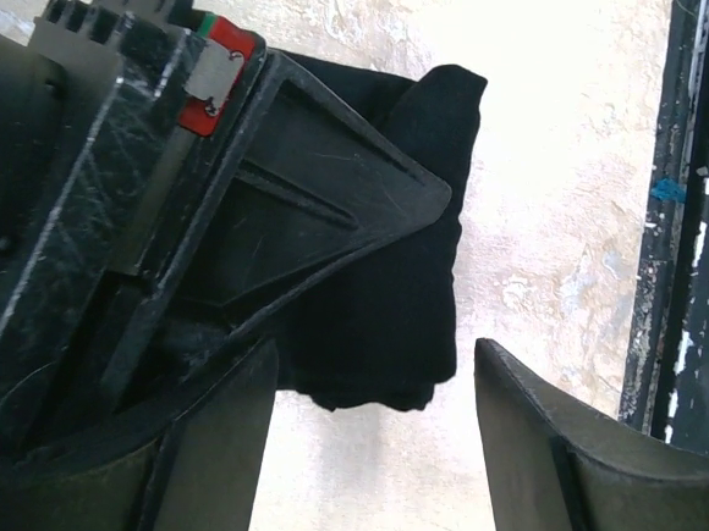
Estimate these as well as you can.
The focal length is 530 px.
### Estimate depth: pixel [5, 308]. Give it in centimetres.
approx. 8.4 cm

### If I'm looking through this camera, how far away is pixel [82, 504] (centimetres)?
approx. 6.1 cm

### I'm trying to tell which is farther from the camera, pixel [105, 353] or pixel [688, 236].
pixel [688, 236]

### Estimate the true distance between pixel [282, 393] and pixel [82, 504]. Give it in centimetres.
approx. 14.5 cm

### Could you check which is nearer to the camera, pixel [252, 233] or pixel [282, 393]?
pixel [252, 233]

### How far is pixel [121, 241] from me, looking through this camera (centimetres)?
approx. 9.6 cm

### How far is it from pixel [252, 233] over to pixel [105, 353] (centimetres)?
approx. 4.1 cm

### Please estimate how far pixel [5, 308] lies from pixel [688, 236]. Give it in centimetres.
approx. 22.6 cm

